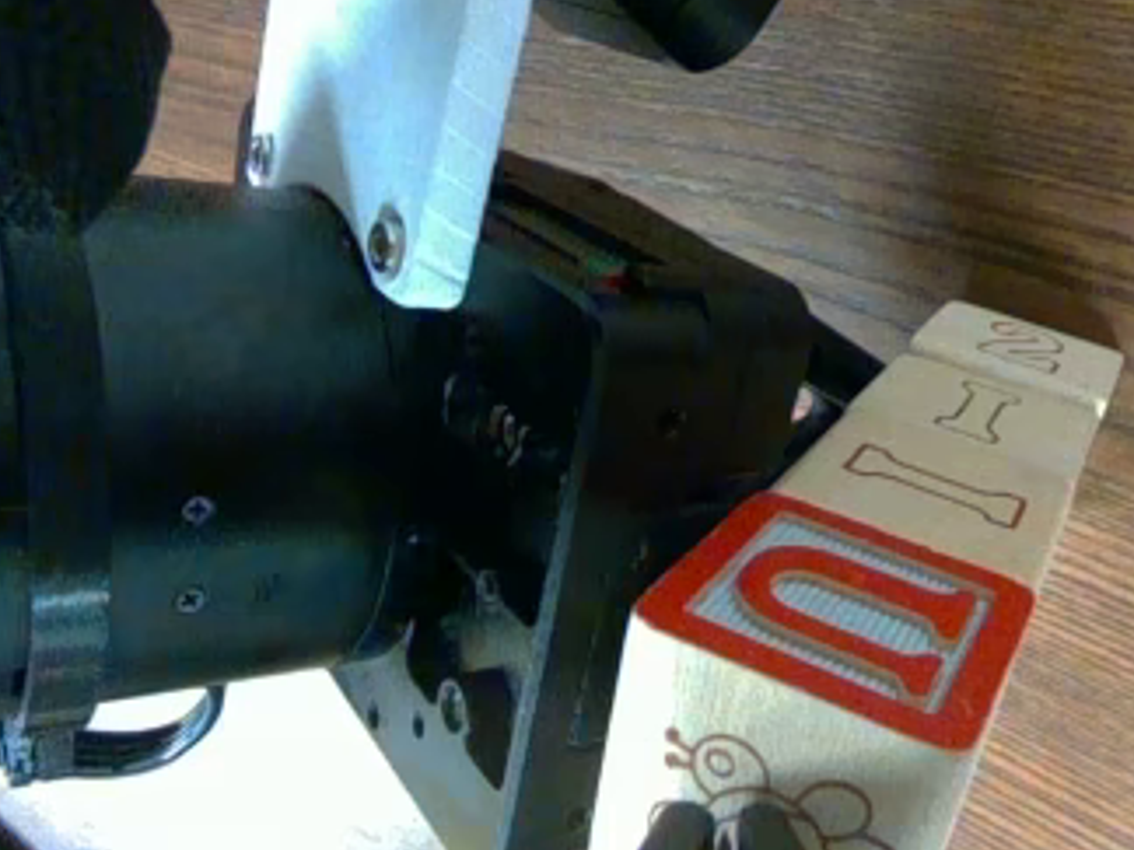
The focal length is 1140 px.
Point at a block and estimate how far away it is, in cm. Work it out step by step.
Position in the image: (974, 341)
Endpoints: (930, 322), (1115, 388)
Size in pixels = sqrt((1115 - 930)^2 + (388 - 322)^2) = 196 px
Real size: about 2.9 cm
Distance from the camera = focal length * real size / size in pixels = 1140 * 2.9 / 196 = 16.9 cm
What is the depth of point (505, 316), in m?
0.110
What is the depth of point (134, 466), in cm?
10.3
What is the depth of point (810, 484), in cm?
12.1
